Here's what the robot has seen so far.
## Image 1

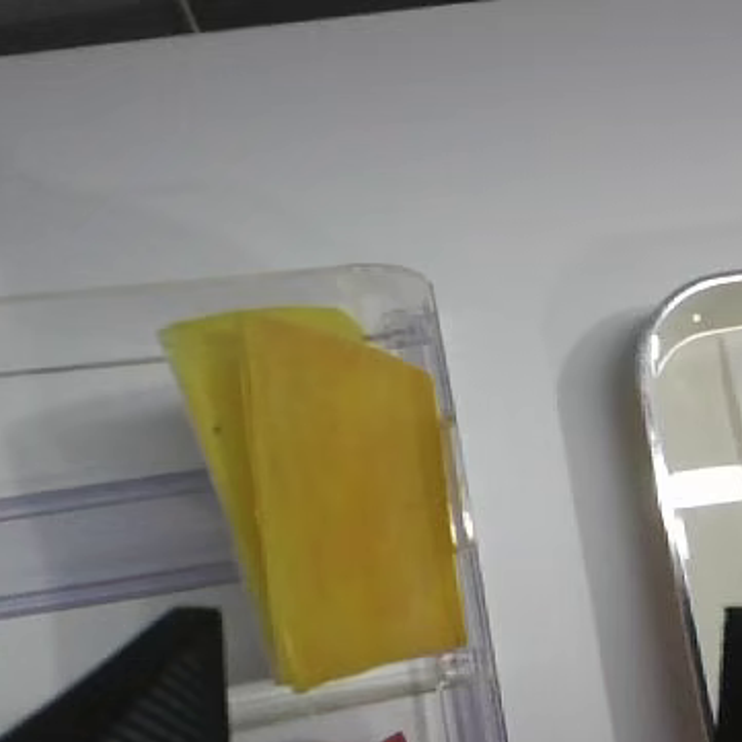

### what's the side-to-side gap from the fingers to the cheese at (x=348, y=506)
The left/right displacement of the cheese at (x=348, y=506) relative to the tool tip is 2.9 centimeters left.

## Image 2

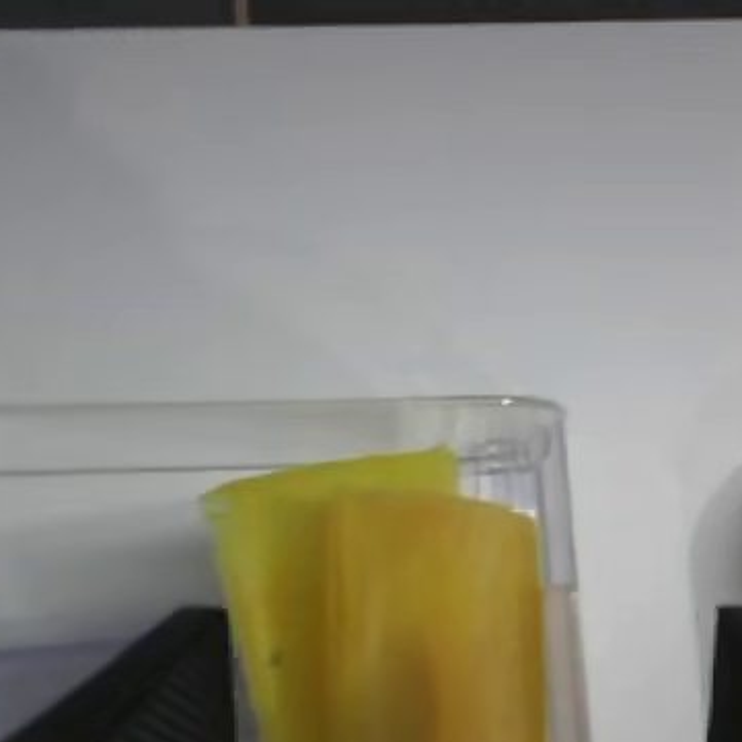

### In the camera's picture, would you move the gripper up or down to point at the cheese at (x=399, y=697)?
To aim directly at the cheese at (x=399, y=697), the end effector must shift, in its own camera frame, down.

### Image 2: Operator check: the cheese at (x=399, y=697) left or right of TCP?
Aligning the TCP with the cheese at (x=399, y=697) requires a shift to the left.

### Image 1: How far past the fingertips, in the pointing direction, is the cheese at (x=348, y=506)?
Along the tool axis, the cheese at (x=348, y=506) sits beyond the tool tip by 11.8 centimeters.

